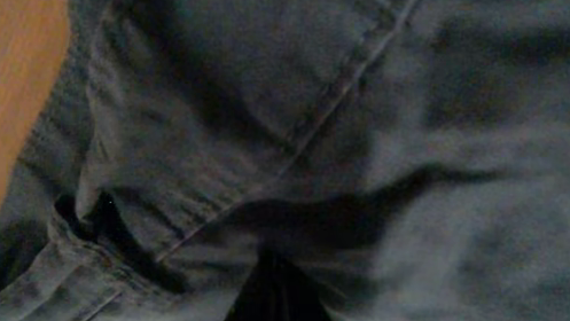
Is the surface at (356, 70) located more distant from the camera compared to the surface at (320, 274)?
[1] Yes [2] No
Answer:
2
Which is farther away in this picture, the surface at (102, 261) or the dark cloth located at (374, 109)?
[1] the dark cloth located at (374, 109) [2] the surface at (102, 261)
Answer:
2
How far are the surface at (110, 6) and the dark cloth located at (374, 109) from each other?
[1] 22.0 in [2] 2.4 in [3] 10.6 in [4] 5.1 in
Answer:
2
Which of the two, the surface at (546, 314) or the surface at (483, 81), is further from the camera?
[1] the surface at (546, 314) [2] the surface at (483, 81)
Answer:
1
